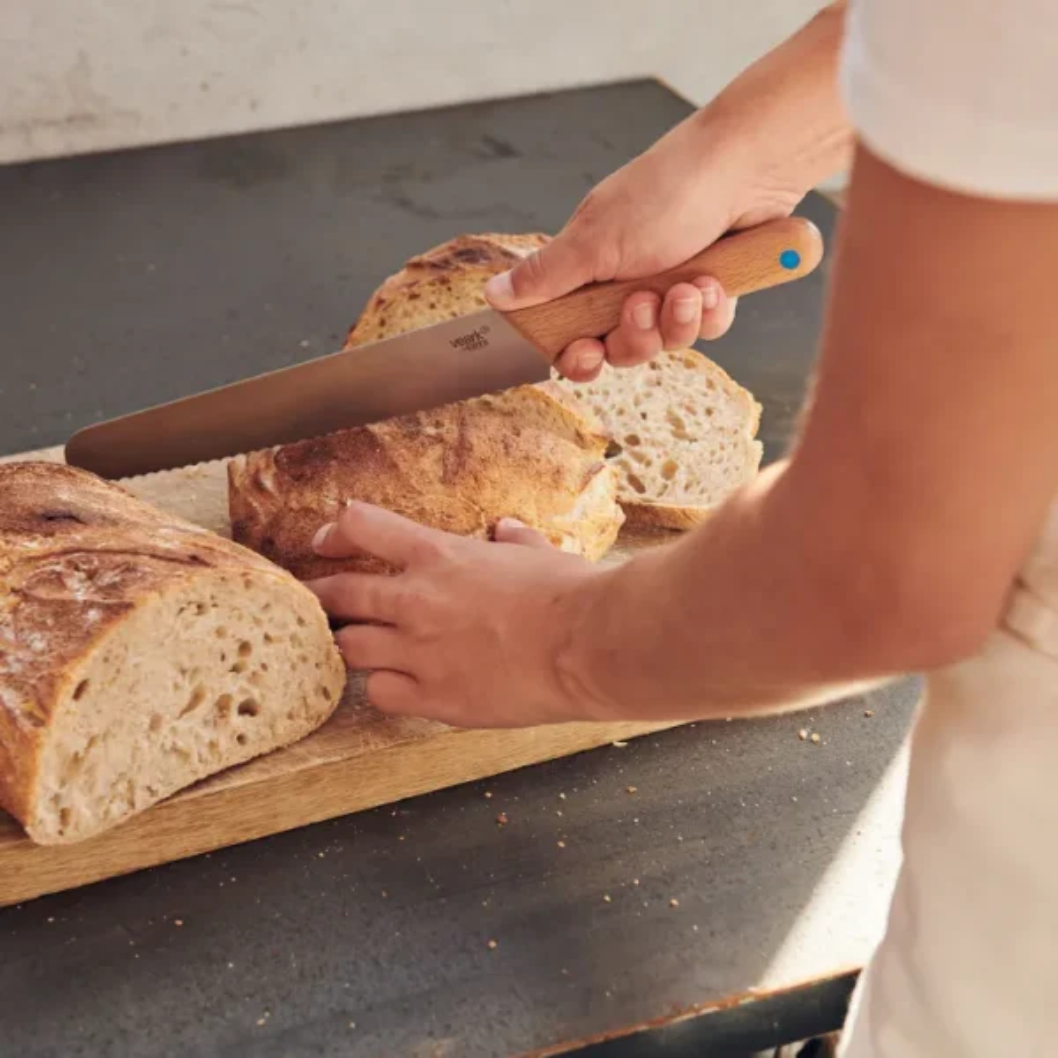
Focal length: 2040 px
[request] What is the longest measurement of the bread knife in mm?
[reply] About 315 millimetres.
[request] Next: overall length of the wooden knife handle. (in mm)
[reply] About 127 millimetres.
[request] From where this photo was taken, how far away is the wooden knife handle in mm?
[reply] About 815 millimetres.
